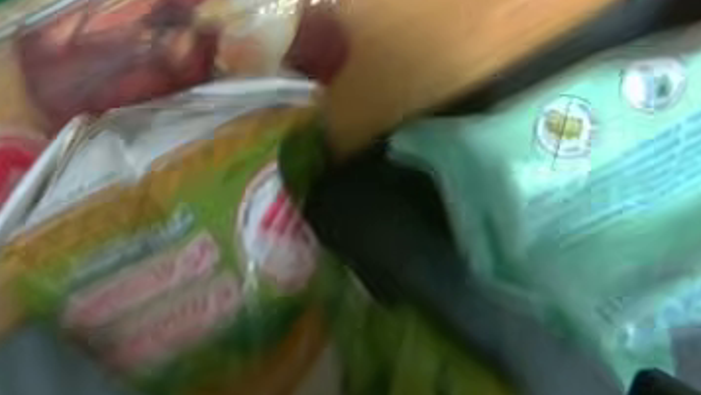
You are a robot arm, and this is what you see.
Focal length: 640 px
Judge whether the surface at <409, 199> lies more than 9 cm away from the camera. yes
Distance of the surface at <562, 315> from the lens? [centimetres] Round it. 14
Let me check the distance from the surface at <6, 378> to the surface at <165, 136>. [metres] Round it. 0.09
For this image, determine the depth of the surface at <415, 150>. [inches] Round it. 6
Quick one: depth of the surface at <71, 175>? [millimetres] 103
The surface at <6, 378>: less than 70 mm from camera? no
